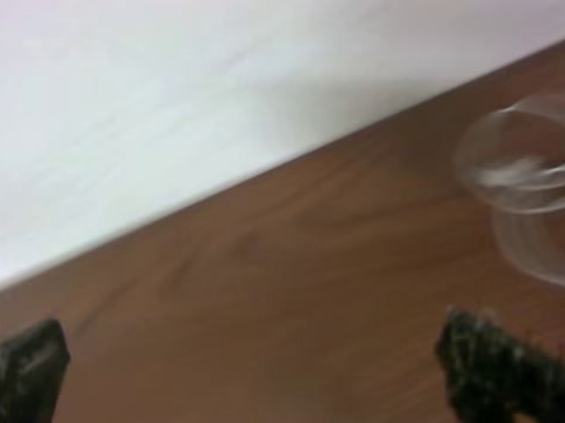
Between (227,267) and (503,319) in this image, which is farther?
(227,267)

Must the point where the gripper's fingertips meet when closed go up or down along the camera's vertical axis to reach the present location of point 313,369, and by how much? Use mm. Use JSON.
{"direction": "down", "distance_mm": 101}

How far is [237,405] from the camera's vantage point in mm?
340

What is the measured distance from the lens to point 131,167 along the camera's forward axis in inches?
14.41

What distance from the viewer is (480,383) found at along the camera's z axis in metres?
0.087

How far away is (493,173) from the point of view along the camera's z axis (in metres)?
0.347

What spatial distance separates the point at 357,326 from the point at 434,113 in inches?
8.60

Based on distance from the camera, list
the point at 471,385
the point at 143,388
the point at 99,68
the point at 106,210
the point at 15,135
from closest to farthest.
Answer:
the point at 471,385, the point at 99,68, the point at 15,135, the point at 143,388, the point at 106,210

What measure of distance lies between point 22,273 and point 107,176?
232mm

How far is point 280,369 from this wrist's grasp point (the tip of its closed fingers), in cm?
26.8

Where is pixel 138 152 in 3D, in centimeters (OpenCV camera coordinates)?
(-13.7, -5.7, 35.2)

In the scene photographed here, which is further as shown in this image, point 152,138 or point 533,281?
point 152,138

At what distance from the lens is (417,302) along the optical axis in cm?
32.7

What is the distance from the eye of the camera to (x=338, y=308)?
0.345 metres

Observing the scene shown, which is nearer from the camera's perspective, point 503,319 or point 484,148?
point 503,319

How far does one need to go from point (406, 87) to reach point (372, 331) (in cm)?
23.2

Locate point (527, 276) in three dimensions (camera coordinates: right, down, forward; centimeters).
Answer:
(18.6, 5.0, 30.9)

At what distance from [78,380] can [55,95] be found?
1.016ft

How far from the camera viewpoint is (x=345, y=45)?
0.320 meters

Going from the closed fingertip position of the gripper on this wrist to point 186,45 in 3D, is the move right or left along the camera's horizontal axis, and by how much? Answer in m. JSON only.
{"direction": "left", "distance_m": 0.062}

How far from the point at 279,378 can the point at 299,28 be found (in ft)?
0.957

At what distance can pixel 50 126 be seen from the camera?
0.296 m

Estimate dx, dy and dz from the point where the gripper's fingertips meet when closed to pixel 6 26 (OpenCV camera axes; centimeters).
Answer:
(-16.5, -15.2, 12.9)

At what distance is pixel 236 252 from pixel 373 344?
0.160 metres

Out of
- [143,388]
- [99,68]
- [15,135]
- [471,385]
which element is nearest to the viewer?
[471,385]

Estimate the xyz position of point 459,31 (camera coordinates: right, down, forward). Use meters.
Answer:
(0.150, -0.154, 0.340)

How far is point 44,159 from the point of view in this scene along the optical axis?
32.3 cm
